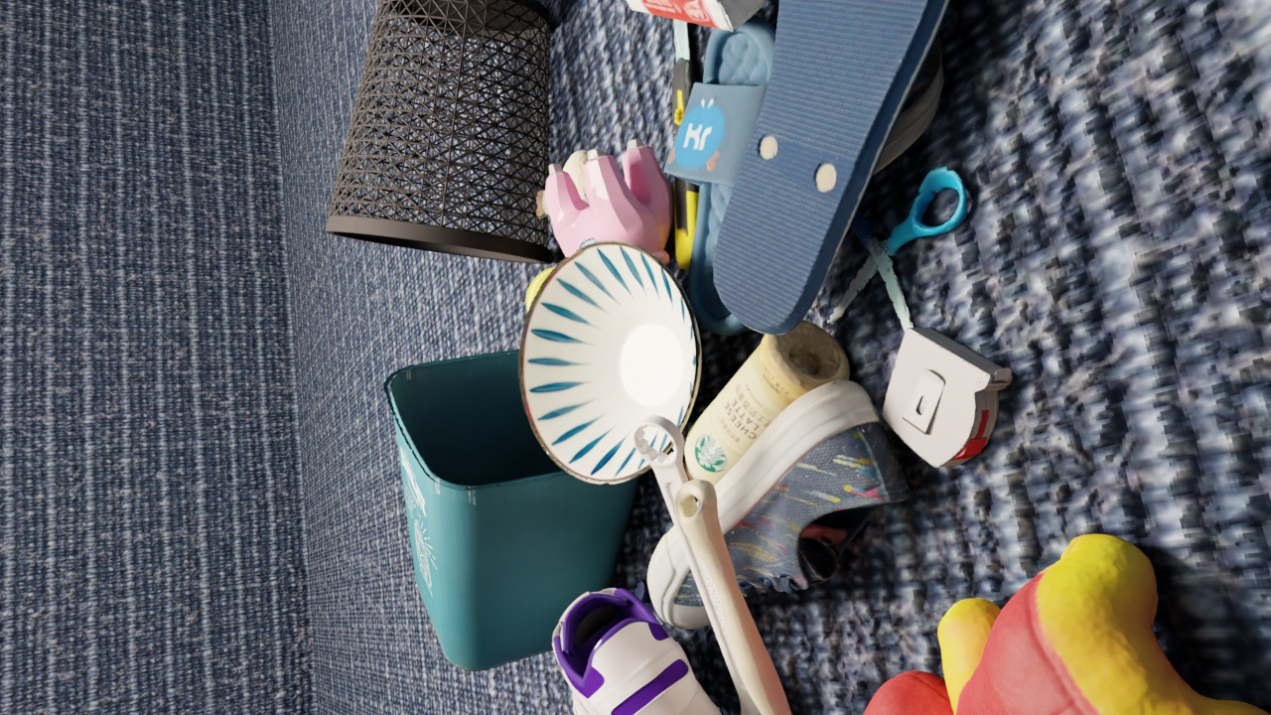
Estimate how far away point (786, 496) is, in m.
0.522
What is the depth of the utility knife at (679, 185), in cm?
68.9
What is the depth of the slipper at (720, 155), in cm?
60.7
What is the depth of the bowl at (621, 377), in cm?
68.6
